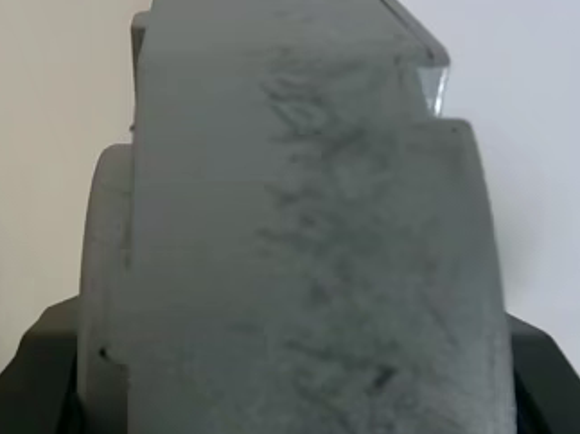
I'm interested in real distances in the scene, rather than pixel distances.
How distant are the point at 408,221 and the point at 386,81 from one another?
16 millimetres

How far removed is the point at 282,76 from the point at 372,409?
0.033 metres

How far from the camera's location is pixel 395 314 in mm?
60

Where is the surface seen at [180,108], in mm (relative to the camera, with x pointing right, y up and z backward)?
(-11, 11, -68)

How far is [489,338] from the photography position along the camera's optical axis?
0.061 meters

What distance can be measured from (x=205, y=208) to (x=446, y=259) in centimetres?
2.1

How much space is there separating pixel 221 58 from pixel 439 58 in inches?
0.92

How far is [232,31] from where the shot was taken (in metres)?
0.079

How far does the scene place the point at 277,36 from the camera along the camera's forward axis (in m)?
0.077

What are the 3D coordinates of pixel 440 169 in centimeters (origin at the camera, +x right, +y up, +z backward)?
(1.3, 0.4, -6.6)

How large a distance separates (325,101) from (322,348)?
2.4cm

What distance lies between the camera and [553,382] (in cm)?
7.3

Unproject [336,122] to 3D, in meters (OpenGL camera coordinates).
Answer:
(0.004, 0.009, -0.067)

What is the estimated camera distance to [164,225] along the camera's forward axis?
2.40 inches

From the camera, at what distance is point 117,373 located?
0.064m

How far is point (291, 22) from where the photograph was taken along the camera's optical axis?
0.269 feet

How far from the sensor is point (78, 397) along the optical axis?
6.5 centimetres
